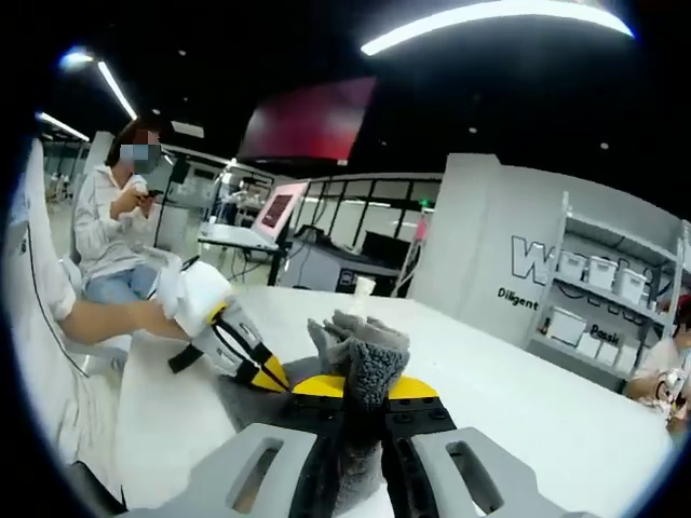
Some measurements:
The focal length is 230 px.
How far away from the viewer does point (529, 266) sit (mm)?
2115 mm
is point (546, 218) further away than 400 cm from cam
no
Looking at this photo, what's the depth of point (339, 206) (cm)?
544 cm
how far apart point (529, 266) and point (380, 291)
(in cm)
192 cm
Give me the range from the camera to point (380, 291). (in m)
2.96 m
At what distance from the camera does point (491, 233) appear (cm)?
250 cm
